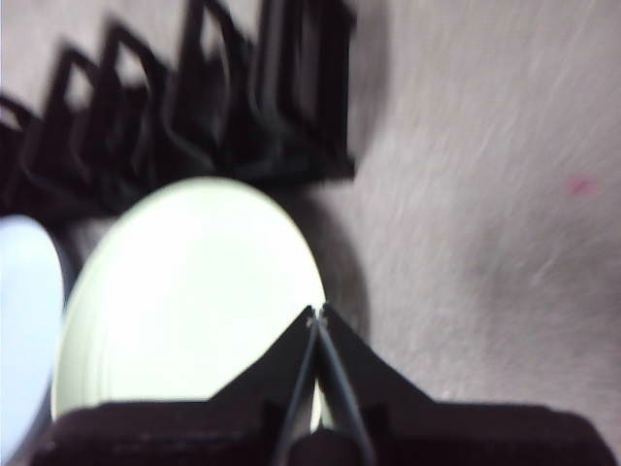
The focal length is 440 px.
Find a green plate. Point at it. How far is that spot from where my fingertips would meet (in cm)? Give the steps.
Where the fingertips would meet: at (317, 316), depth ≈ 13.4 cm
Green plate: at (184, 291), depth ≈ 28.1 cm
Forward = object depth − fingertip depth = 28.1 − 13.4 = 14.7 cm
Right of the fingertips ≈ -8.5 cm
Down from the fingertips ≈ 1.3 cm
Total distance = √(forward² + right² + down²) = √(14.7² + (-8.5)² + 1.3²) = 17.0 cm
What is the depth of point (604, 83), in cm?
20.2
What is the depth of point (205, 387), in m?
0.252
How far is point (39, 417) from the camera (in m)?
0.302
